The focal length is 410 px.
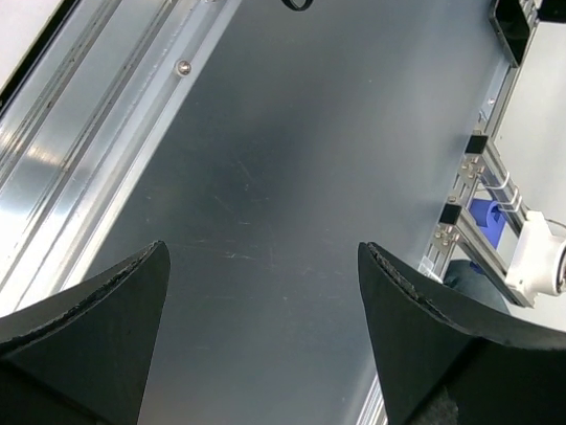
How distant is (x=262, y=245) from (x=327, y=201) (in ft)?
0.306

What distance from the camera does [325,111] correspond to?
406 mm

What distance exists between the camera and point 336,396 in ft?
1.629

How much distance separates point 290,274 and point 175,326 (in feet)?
0.413

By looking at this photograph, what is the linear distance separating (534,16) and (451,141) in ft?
1.108

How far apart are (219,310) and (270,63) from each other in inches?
8.54

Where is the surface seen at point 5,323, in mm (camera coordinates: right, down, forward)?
(-54, 22, 78)

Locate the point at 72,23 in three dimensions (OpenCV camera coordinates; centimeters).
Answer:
(-12.8, -11.5, 24.5)

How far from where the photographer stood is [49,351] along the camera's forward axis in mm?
73

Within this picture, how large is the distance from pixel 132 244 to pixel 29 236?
6.6 centimetres

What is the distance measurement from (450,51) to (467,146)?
14.9cm

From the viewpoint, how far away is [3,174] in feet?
0.768

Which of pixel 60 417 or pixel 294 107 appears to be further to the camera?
pixel 294 107

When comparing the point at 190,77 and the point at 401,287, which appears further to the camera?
the point at 190,77

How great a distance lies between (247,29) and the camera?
0.329m

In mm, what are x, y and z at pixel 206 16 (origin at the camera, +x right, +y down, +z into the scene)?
(-57, -147, 303)

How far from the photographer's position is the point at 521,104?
2.273 metres

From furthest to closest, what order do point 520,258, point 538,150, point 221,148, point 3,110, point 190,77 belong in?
1. point 538,150
2. point 520,258
3. point 221,148
4. point 190,77
5. point 3,110

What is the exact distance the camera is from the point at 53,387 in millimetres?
74

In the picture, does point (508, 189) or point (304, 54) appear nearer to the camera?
point (304, 54)

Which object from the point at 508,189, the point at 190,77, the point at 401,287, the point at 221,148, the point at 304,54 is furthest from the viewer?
the point at 508,189

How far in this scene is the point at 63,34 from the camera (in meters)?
0.243

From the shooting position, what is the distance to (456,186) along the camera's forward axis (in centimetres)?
62.3
